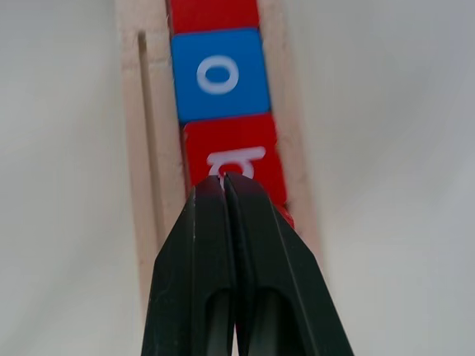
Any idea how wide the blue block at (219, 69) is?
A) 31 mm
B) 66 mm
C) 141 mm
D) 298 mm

A) 31 mm

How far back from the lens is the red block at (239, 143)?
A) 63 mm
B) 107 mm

B) 107 mm

